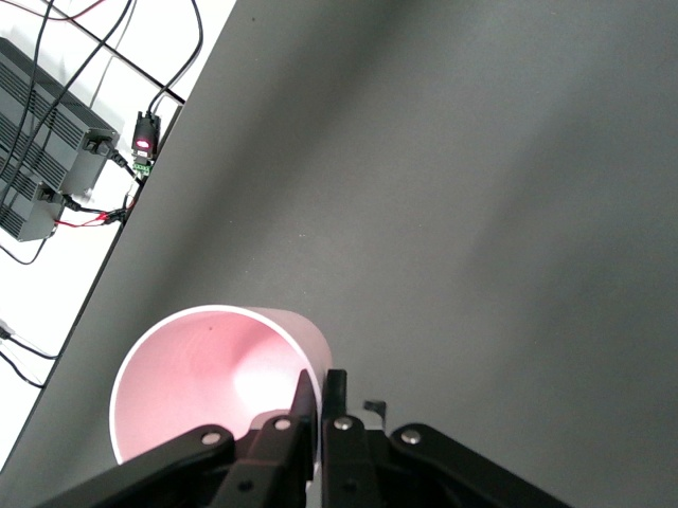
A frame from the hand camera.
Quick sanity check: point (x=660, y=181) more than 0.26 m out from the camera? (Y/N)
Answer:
Y
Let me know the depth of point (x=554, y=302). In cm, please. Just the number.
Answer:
49.6
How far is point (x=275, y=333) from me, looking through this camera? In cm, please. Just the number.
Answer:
21.3
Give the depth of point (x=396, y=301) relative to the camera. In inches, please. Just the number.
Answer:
21.4
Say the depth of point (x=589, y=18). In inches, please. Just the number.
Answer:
17.2
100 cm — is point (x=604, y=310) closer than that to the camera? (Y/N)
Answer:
Y
